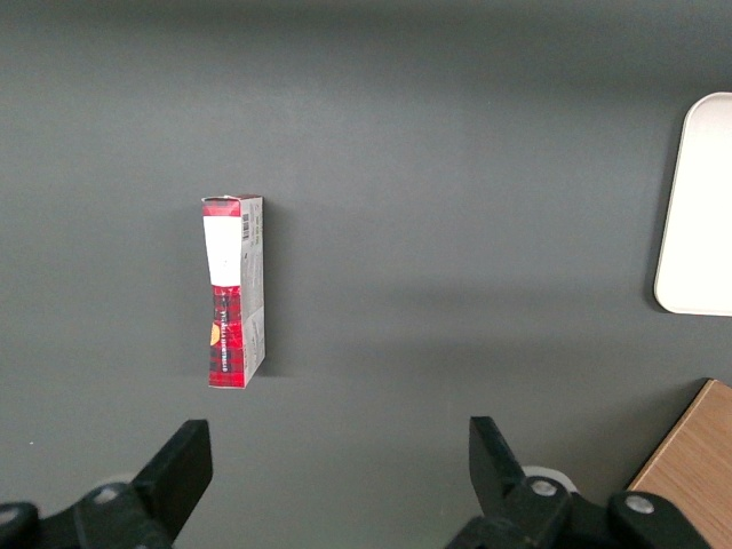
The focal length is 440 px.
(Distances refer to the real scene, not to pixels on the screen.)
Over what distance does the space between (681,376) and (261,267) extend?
55.3 cm

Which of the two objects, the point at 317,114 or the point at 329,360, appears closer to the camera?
the point at 317,114

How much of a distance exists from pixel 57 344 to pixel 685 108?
804mm

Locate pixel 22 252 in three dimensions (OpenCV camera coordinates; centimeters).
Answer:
(-41.8, -3.4, 53.1)

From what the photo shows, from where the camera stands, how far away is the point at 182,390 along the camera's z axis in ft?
1.869

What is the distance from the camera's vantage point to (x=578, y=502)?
10.0 centimetres

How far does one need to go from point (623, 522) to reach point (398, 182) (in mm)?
461

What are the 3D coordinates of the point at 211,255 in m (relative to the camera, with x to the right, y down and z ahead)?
(-0.156, -0.025, 0.438)

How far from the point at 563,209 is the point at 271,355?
15.74 inches

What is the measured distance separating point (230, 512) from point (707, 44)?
0.821 metres

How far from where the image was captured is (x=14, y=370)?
56.1 cm

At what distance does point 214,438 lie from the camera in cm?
61.4

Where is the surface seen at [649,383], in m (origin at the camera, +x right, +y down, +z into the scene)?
(0.364, 0.134, 0.573)

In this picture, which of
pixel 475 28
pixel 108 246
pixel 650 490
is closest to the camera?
pixel 475 28

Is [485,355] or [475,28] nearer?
[475,28]

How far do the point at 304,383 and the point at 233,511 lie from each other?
0.218m

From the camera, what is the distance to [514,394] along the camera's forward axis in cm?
57.6

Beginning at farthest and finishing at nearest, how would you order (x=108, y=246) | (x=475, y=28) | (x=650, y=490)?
(x=650, y=490)
(x=108, y=246)
(x=475, y=28)

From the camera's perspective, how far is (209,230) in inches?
17.04

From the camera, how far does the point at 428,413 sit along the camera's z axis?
580 mm

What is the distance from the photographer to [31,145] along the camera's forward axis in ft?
1.660

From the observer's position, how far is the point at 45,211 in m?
0.521
